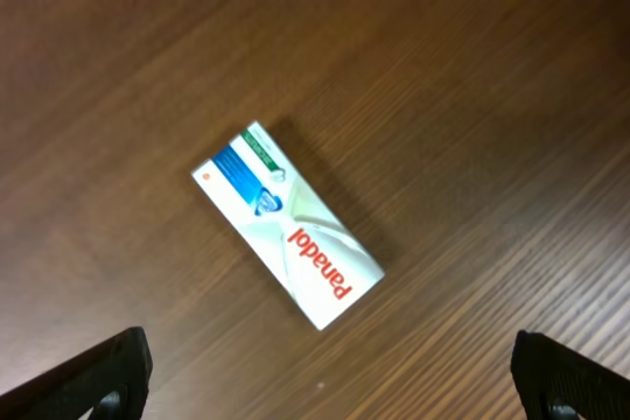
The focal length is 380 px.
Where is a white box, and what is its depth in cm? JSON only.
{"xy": [306, 246], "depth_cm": 22.1}
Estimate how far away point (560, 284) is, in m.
0.25
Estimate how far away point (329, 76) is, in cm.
25.9
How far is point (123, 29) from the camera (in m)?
0.26
